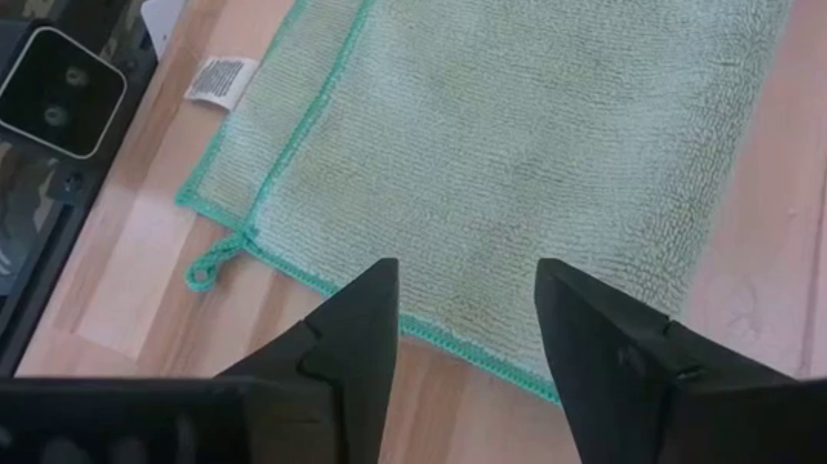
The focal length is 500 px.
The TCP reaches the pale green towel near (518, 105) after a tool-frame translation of 0.03 m right, 0.02 m up and 0.09 m forward.
